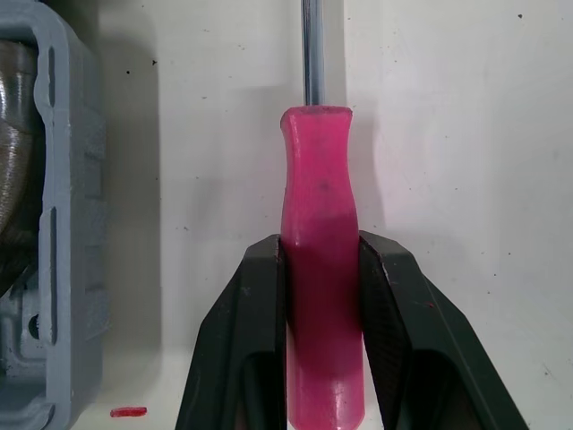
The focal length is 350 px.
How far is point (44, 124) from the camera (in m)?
0.094
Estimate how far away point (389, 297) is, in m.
0.066
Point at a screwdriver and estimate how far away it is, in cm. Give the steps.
Location: (317, 161)
Opposite edges: (282, 216), (355, 214)
Size in the image = sqrt((355 - 282)^2 + (216 - 214)^2) = 73 px
Physical size: about 1.9 cm
Distance from the camera = focal length * physical size / size in the image = 350 * 1.9 / 73 = 9.1 cm
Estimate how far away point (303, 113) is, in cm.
8.6
